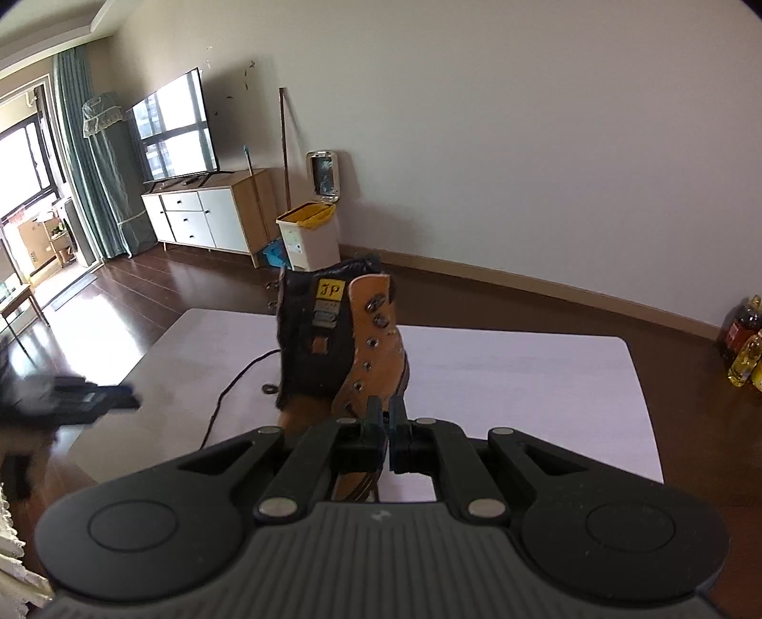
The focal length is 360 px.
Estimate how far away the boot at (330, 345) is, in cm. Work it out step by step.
Physical size: about 11.2 cm
Opposite edges: (281, 353), (399, 334)
Apparent size = sqrt((399 - 281)^2 + (353 - 334)^2) = 120 px
Distance from the camera = focal length * physical size / apparent size = 360 * 11.2 / 120 = 33.6 cm
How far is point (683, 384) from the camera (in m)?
1.001
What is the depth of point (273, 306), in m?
1.767
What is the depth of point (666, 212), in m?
1.027
